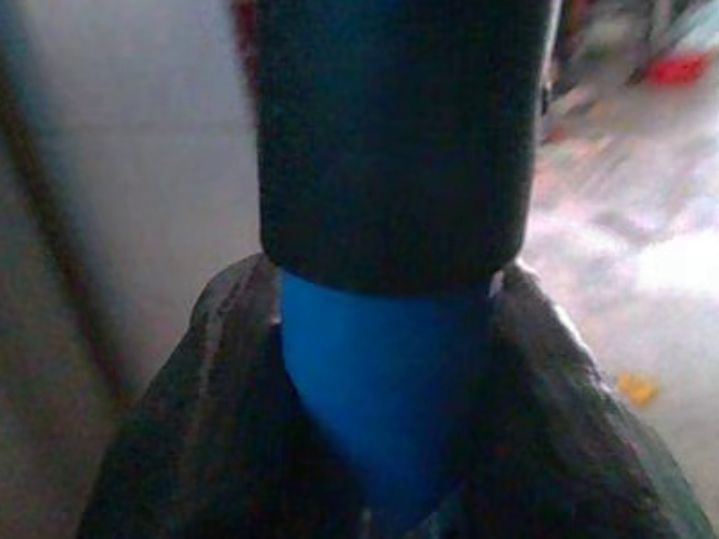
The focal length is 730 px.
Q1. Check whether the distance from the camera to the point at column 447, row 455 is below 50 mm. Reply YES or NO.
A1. NO.

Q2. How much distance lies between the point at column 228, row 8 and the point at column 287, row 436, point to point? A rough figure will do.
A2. Roughly 687 mm.

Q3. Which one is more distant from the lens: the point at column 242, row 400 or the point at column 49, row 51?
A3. The point at column 49, row 51.

